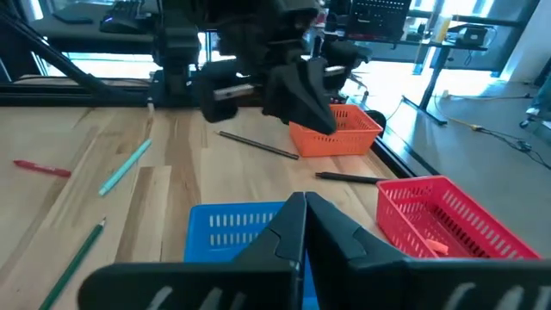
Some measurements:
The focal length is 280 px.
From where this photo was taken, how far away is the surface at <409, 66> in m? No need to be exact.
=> Depth: 3.5 metres.
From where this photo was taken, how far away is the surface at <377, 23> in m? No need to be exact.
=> Depth: 2.1 metres.
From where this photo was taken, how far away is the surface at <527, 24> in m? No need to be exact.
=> Depth: 4.0 metres.
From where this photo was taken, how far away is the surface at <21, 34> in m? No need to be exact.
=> Depth: 0.5 metres.
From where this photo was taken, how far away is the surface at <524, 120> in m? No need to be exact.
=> Depth: 3.1 metres.
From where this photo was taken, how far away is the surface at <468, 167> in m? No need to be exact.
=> Depth: 2.2 metres.
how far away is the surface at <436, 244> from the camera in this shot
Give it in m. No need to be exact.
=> It's 0.3 metres away.
